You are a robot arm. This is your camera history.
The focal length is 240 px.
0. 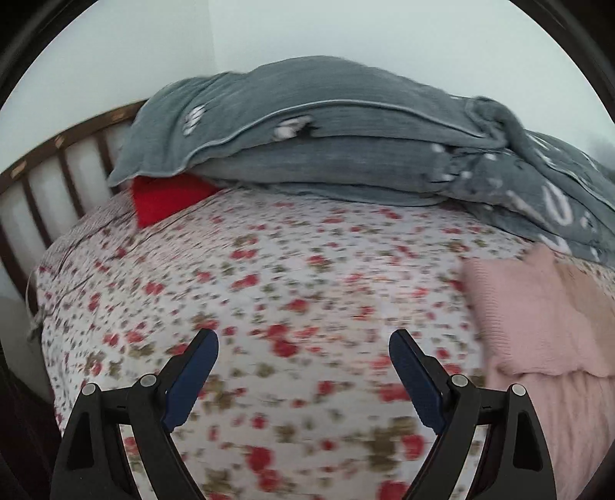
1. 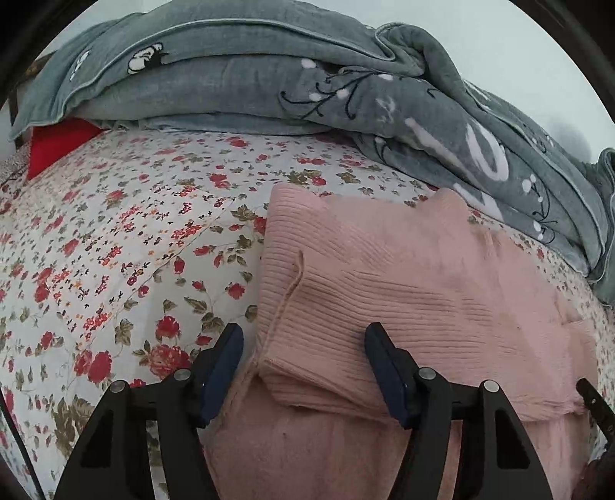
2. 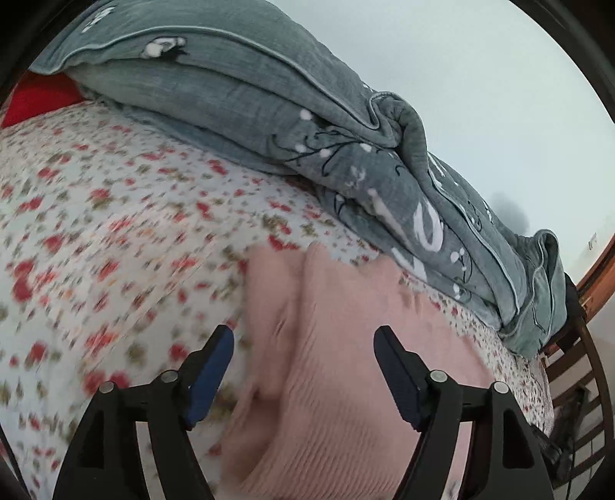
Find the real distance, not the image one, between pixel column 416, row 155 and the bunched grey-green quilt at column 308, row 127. 193 millimetres.
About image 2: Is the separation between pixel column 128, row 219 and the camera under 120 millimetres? No.
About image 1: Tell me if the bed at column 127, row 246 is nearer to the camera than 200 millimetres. Yes.
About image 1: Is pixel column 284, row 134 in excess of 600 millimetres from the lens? No.
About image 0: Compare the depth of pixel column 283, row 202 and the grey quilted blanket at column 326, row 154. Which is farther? Pixel column 283, row 202.
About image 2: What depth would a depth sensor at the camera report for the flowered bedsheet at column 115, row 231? 152 millimetres.
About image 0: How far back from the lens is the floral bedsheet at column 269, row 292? 257 millimetres.
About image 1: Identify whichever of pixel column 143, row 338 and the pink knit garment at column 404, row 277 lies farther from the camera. The pink knit garment at column 404, row 277.
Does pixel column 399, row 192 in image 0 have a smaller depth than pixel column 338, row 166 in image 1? No.
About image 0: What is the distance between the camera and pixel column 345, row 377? 169 millimetres.
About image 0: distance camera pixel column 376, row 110 301 millimetres.
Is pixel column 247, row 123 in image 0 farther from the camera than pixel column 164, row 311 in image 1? Yes.
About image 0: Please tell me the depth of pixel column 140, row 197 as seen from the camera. 491 millimetres.
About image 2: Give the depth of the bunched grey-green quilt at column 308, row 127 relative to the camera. 294 millimetres.
